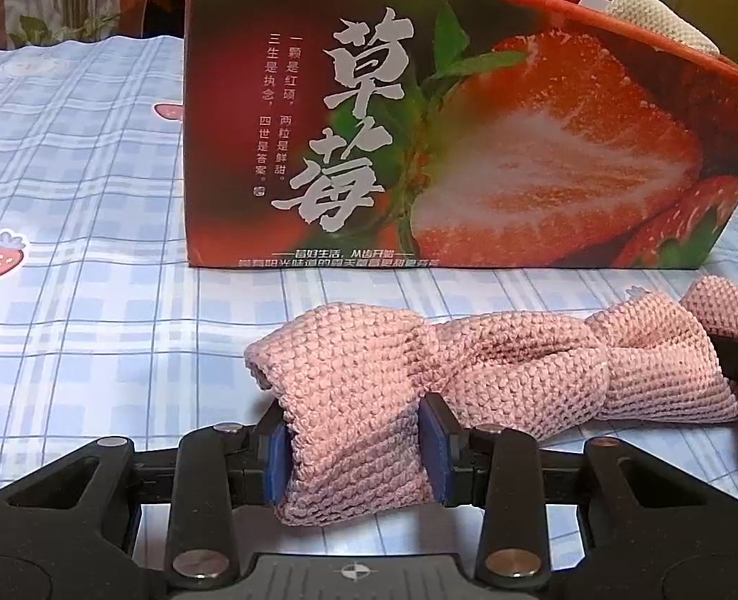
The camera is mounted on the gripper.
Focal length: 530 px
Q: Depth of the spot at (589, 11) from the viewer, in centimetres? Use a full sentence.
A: The range from the camera to the spot at (589, 11) is 16.2 cm.
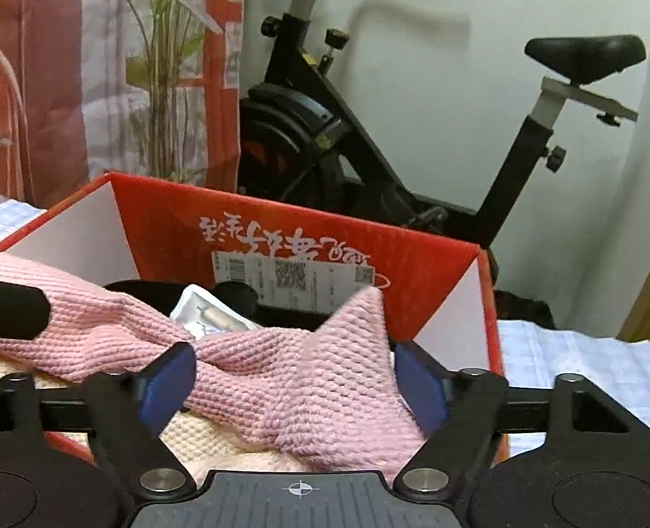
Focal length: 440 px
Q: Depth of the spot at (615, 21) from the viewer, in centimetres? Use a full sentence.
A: The range from the camera to the spot at (615, 21) is 77.8 cm.
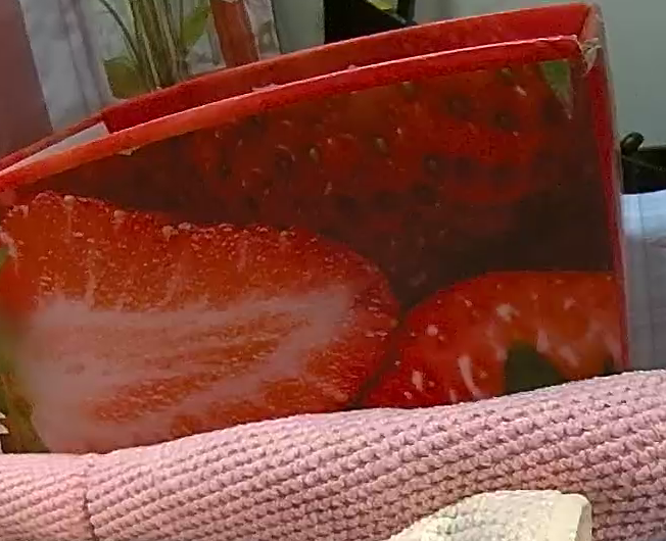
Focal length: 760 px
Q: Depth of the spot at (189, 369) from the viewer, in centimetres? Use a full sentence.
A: The range from the camera to the spot at (189, 369) is 23.3 cm.
